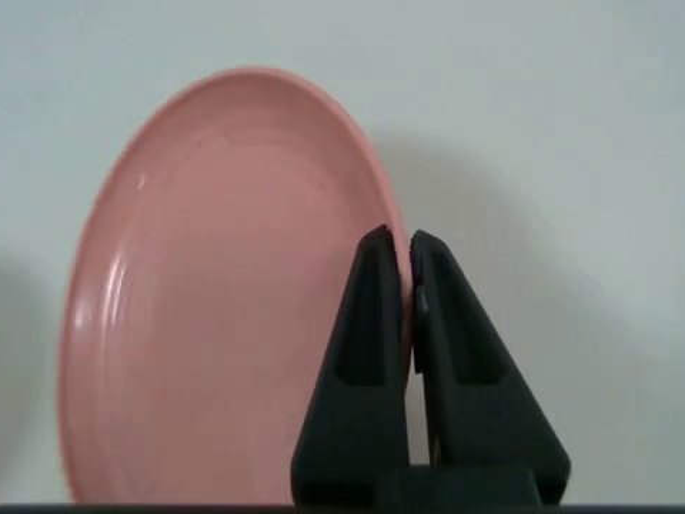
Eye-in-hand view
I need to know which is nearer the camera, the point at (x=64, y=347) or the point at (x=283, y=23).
The point at (x=64, y=347)
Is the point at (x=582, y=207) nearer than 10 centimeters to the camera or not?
Nope
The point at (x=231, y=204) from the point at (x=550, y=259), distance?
12.1 centimeters
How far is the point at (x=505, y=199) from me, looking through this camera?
19.0 centimeters
